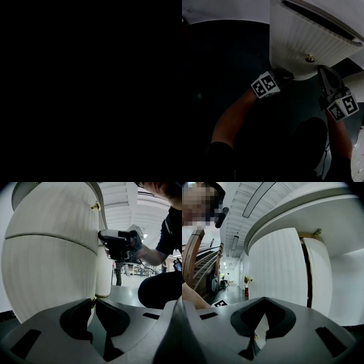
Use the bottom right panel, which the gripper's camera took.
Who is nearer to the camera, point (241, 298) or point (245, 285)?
point (241, 298)
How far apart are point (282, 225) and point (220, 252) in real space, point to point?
3.18 m
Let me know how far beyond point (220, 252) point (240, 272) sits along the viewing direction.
1.41 m
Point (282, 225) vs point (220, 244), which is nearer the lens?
point (282, 225)
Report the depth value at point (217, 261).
1.69 m
